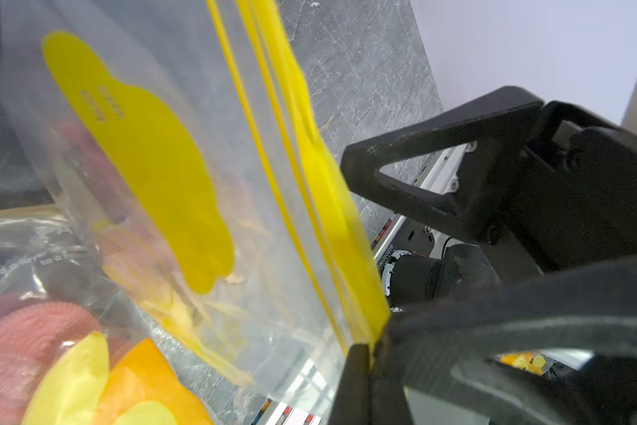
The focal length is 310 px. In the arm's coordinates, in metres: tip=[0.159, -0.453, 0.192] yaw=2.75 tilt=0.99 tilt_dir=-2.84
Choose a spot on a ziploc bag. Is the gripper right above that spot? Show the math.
Ziploc bag: pixel (48, 382)
Where the gripper would land: (167, 284)
Offset right in the picture ≈ -0.058 m
Offset up in the picture ≈ -0.024 m
Picture right, in the arm's axes = (cos(yaw), sin(yaw)) = (cos(2.75), sin(2.75)) = (-0.924, 0.382)
Picture up, in the arm's axes = (-sin(yaw), cos(yaw)) = (-0.382, -0.924)
Move = offset right · picture right + offset up · picture up = -0.058 · (-0.924, 0.382) + (-0.024) · (-0.382, -0.924) = (0.063, 0.000) m
Goal = tip + move = (0.159, -0.453) + (0.063, 0.000) = (0.222, -0.453) m
Distance to move = √(0.063² + 0.000²) = 0.063 m
Lined up (within 0.02 m)? 0.063 ≥ 0.02, so no
